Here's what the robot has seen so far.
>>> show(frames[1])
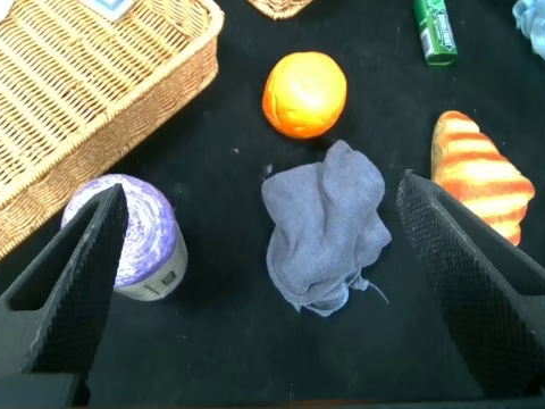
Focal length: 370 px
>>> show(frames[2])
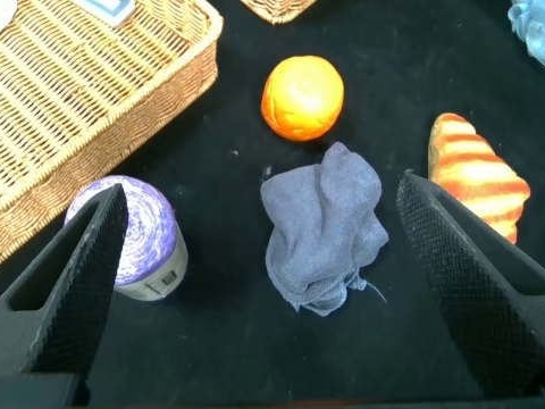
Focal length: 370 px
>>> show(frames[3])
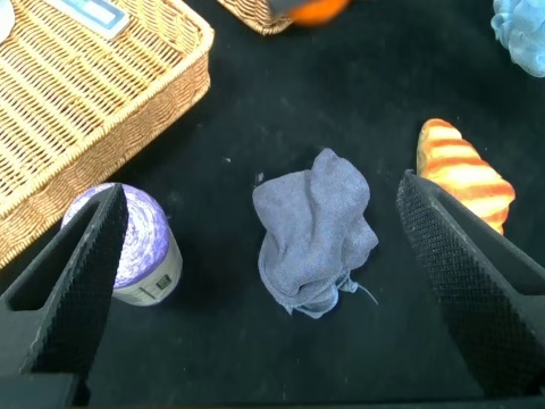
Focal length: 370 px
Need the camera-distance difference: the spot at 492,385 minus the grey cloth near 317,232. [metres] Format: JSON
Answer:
{"value_m": -0.194}
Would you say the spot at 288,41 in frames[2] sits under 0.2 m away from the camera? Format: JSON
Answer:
{"value": false}
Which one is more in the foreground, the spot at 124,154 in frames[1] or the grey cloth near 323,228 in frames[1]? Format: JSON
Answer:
{"value": "grey cloth near 323,228 in frames[1]"}
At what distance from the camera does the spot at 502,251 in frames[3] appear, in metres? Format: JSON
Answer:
{"value_m": 0.090}
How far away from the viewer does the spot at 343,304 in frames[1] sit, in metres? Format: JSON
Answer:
{"value_m": 0.296}
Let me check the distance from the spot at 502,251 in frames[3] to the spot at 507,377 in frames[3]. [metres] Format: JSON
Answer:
{"value_m": 0.027}
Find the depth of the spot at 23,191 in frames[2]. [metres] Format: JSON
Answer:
{"value_m": 0.237}
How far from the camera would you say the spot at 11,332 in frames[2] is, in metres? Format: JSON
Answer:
{"value_m": 0.062}
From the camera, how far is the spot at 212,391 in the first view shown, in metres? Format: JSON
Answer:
{"value_m": 0.270}
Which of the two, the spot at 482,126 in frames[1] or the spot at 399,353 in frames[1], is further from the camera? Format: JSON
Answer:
{"value": "spot at 482,126 in frames[1]"}
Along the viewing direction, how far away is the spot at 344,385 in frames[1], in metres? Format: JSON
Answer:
{"value_m": 0.289}
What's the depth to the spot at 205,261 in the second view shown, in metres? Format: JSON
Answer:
{"value_m": 0.304}
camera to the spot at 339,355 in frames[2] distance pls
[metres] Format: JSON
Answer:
{"value_m": 0.299}
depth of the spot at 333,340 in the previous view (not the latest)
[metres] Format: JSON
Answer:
{"value_m": 0.302}
